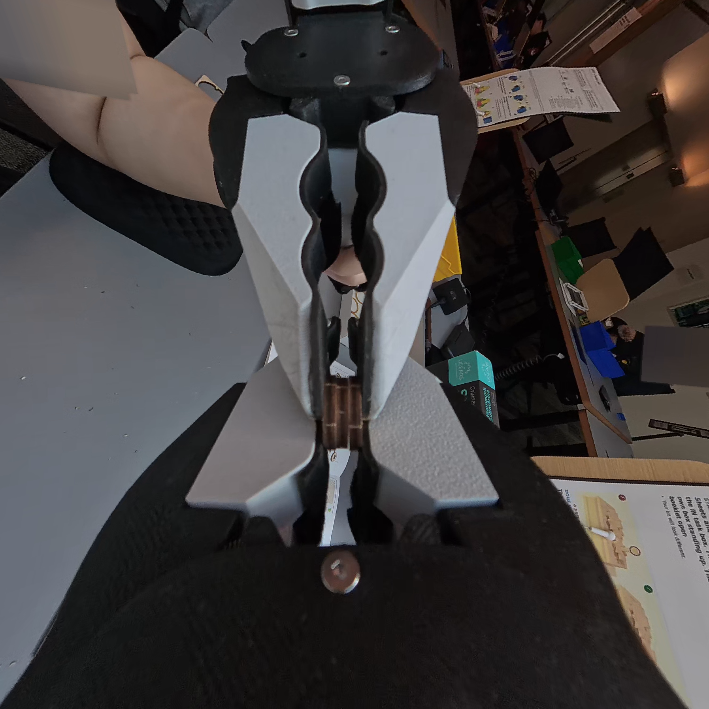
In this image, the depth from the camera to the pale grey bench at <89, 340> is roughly 10.6 in.
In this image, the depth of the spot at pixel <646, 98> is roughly 196.1 in.
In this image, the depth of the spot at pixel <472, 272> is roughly 116.1 in.
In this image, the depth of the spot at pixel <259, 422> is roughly 3.2 in.
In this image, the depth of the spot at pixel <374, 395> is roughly 3.1 in.
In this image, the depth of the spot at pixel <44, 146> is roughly 15.0 in.
